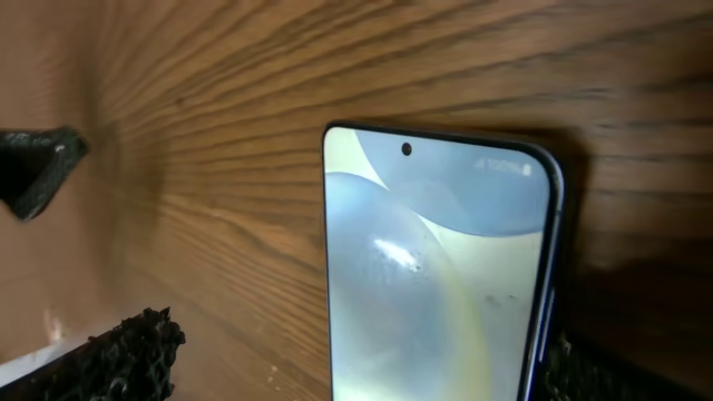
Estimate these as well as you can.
gripper centering move for the phone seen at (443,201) (centimeters; use signs: + is right and down) = (2.3, -3.3)
